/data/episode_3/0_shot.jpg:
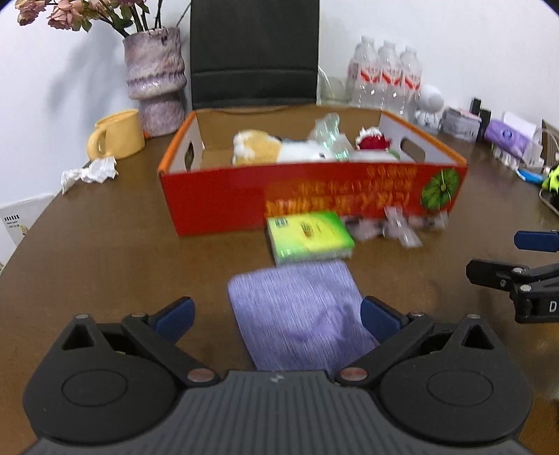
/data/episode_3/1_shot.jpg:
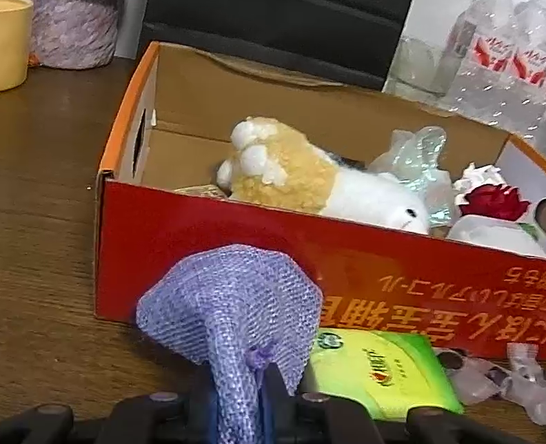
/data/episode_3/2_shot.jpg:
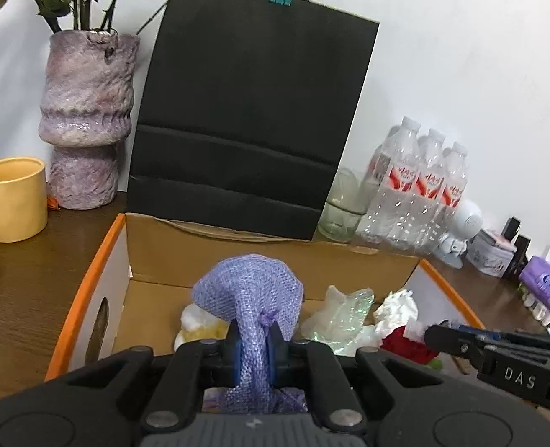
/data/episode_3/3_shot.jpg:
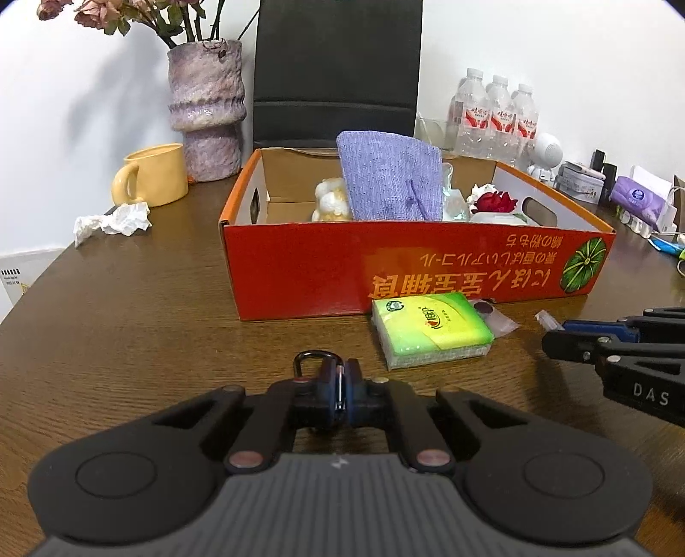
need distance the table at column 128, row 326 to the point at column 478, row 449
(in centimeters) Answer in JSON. {"result_cm": 23.3}
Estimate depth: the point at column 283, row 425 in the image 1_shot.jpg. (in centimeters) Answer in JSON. {"result_cm": 9.8}
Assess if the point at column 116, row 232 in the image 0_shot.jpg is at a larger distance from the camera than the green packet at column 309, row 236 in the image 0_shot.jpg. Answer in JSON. {"result": true}
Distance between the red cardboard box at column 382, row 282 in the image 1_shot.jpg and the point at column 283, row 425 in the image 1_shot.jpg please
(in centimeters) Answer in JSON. {"result_cm": 12.9}
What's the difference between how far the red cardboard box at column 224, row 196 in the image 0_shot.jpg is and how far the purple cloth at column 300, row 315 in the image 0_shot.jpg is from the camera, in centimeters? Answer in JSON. {"result_cm": 5.8}
